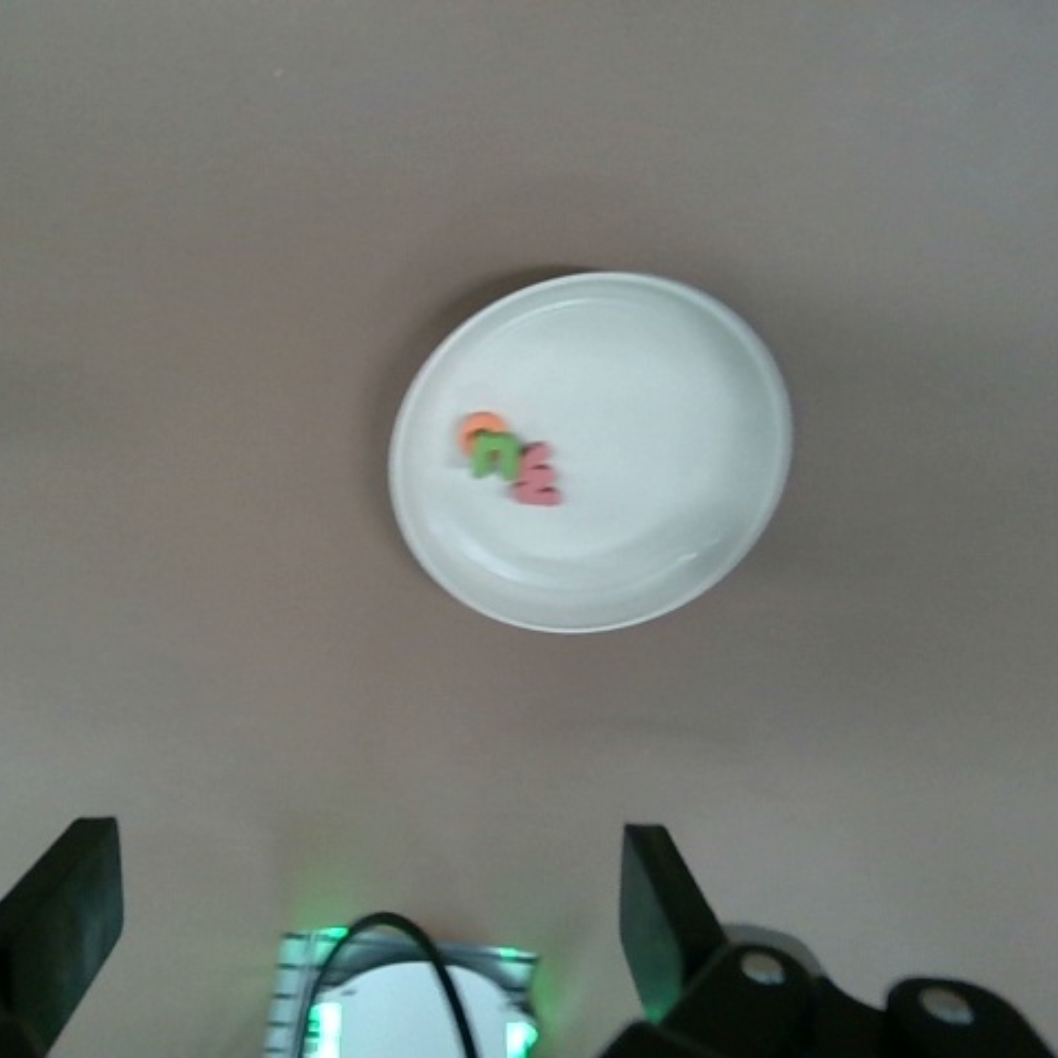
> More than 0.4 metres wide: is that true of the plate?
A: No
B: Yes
A
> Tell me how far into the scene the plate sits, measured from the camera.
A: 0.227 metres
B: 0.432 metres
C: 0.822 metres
B
